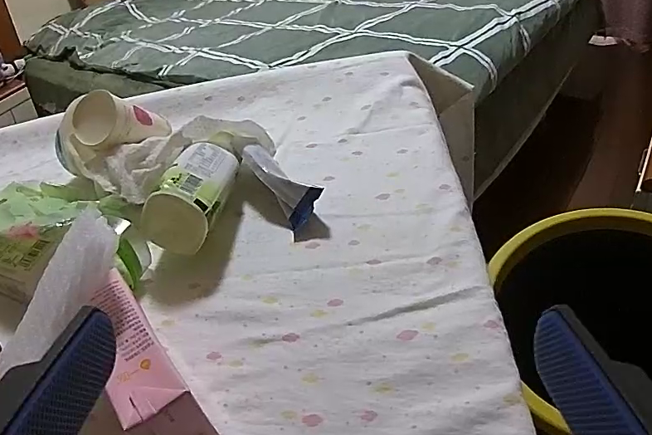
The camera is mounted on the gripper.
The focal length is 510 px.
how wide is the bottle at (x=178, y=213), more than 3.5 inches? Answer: No.
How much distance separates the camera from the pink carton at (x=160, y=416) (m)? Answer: About 0.212 meters.
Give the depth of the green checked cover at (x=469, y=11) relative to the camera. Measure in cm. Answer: About 136.5 centimeters.
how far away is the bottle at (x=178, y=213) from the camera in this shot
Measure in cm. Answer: About 34.6 centimeters.
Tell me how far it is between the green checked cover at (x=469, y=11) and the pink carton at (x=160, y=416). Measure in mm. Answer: About 1376 millimeters.
